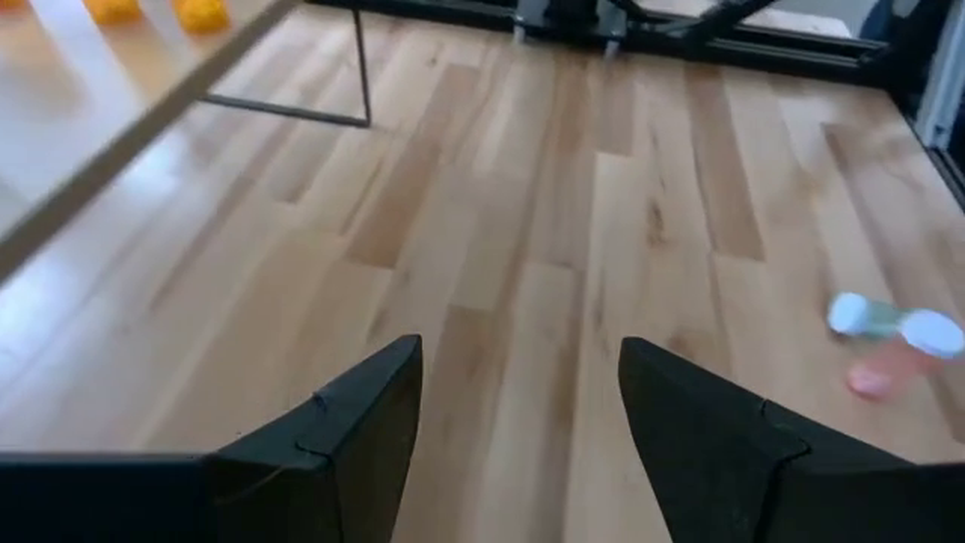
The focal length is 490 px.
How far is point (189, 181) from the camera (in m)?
0.382
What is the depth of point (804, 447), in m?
0.062
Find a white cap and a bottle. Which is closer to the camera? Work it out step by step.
White cap: pixel (849, 311), depth ≈ 31.7 cm
Bottle: pixel (926, 344), depth ≈ 25.3 cm
Comparison: 25.3 < 31.7
Closer to the camera: bottle
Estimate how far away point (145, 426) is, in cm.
25.8
